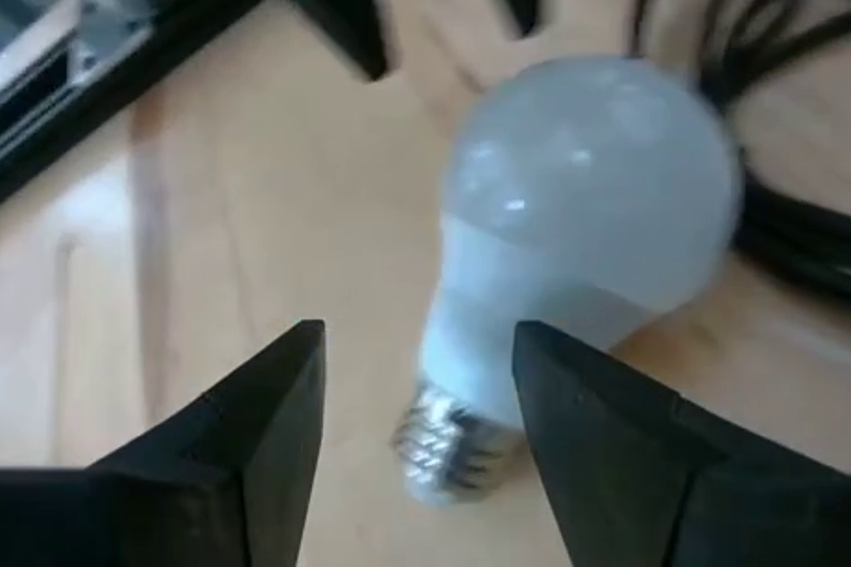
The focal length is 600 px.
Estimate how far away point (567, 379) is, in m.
0.08
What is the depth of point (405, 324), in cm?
16.7
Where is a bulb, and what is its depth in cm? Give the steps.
Pixel: (593, 180)
Endpoints: (442, 263), (674, 308)
Apparent size = sqrt((674 - 442)^2 + (308 - 263)^2) = 236 px
True size ≈ 4.2 cm
Distance from the camera = focal length * true size / apparent size = 600 * 4.2 / 236 = 10.7 cm
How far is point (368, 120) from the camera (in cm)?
21.2
